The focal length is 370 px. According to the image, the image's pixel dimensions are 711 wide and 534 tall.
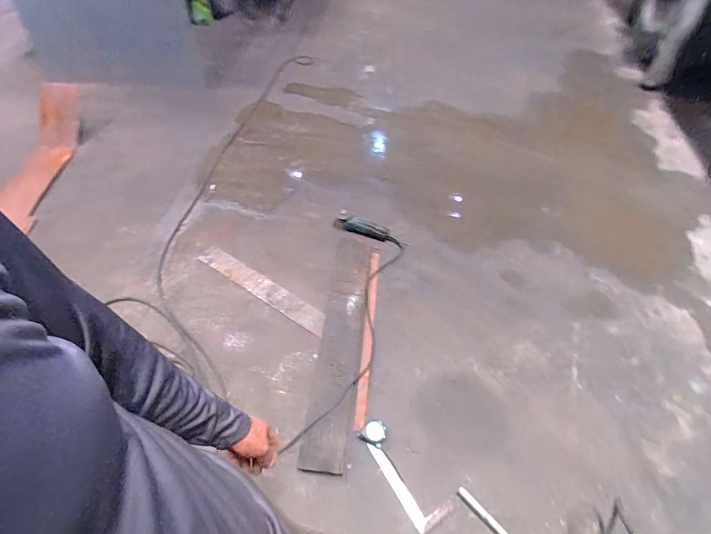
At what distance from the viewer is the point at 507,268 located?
5.775 feet

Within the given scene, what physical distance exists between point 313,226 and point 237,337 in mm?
703

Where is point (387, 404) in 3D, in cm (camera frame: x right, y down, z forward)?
(12.1, 51.3, 138.6)

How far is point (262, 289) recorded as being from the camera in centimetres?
168.8

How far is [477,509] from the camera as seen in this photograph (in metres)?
1.169

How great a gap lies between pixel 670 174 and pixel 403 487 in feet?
7.377

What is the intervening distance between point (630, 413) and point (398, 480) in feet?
2.869

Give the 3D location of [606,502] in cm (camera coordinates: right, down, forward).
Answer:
(79.5, 74.6, 118.0)

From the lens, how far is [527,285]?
5.543 ft

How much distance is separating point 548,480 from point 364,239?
120.3 centimetres

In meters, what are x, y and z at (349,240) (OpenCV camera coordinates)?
(-0.030, -0.132, 1.841)

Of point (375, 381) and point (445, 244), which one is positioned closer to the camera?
point (375, 381)

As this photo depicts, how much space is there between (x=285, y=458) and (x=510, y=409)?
80.8 centimetres

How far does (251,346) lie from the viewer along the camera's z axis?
151.5 cm

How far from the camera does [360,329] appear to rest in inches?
59.62

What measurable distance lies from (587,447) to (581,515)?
0.714 feet

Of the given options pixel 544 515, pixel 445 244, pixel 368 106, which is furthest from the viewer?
pixel 368 106

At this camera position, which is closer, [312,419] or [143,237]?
[312,419]

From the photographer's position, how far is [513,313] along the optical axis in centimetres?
160.6

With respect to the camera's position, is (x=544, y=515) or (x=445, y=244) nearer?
(x=544, y=515)

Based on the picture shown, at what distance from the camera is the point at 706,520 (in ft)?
3.719

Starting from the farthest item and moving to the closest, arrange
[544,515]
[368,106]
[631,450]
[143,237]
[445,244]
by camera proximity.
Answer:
[368,106] > [143,237] > [445,244] > [631,450] > [544,515]

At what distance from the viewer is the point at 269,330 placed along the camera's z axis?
1.548 meters
